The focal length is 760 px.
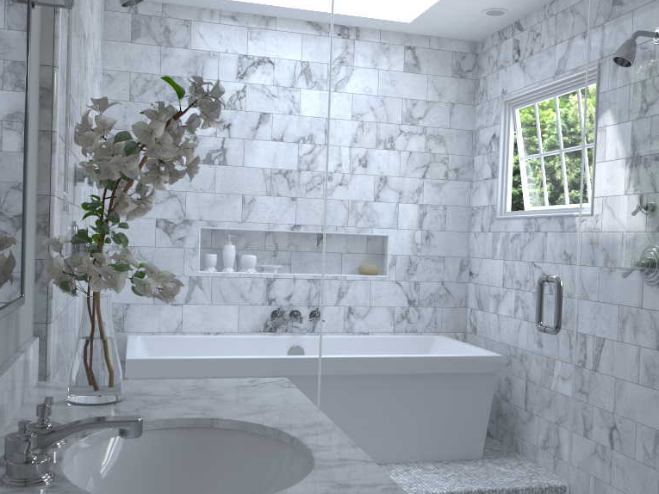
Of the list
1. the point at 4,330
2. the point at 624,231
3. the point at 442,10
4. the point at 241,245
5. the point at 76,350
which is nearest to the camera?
the point at 4,330

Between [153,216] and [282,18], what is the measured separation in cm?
224

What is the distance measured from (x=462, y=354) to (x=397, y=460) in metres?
1.04

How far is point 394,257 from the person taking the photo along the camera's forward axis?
20.8ft

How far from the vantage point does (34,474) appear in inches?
44.6

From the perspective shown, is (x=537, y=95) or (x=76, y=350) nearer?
(x=76, y=350)

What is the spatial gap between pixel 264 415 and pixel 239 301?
14.9ft

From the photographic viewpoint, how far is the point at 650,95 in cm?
589

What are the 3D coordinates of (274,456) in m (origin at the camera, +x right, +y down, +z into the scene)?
(-0.11, 0.40, 1.47)

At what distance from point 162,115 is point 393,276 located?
15.7 ft

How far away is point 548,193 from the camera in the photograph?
628cm

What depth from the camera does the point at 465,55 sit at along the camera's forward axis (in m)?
7.24

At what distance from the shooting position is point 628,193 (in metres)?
5.59

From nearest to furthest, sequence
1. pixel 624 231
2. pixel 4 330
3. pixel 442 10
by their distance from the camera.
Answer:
pixel 4 330
pixel 624 231
pixel 442 10

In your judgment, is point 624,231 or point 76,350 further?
point 624,231

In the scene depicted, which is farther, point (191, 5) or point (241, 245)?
point (191, 5)

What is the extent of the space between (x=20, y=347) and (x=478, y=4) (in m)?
5.97

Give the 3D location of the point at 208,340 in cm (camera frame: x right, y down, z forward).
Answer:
(-93, 72, 595)

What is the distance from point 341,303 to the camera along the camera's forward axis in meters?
6.12

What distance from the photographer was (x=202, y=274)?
6.19 m

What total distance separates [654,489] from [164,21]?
5.56 metres

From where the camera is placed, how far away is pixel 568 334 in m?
5.38

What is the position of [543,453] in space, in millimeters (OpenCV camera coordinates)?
(1508, 1457, 5270)
